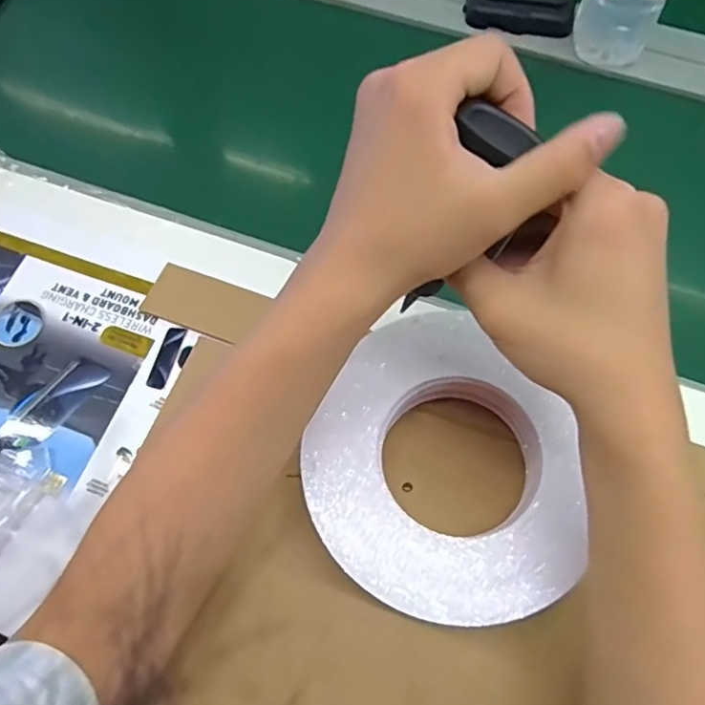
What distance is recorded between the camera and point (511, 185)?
236mm

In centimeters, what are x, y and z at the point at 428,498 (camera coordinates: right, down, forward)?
(5.4, 10.5, 40.4)

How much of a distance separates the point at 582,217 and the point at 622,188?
1.9 centimetres

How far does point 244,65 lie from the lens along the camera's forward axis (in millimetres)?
987

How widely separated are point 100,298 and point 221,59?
0.66m

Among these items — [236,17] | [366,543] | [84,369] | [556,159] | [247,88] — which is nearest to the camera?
[556,159]

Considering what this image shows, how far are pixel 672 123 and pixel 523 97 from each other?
0.45 m

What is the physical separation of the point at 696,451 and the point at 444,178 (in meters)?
0.31

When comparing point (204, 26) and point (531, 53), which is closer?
point (531, 53)

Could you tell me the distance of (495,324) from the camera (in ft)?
0.87

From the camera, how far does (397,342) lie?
37.9 cm

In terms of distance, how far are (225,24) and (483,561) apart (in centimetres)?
89.3

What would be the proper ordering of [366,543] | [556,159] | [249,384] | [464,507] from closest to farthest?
[556,159] < [249,384] < [366,543] < [464,507]

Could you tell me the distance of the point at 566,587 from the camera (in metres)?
0.32

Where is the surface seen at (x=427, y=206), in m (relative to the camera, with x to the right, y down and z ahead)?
(0.032, -0.061, 0.242)

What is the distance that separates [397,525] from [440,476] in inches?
3.20

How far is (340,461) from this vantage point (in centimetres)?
35.5

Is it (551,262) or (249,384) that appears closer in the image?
(551,262)

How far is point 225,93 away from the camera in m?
1.03

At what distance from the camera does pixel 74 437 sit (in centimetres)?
43.0

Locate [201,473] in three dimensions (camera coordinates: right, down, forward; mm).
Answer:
(-81, 65, 307)

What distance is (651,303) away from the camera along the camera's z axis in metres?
0.25
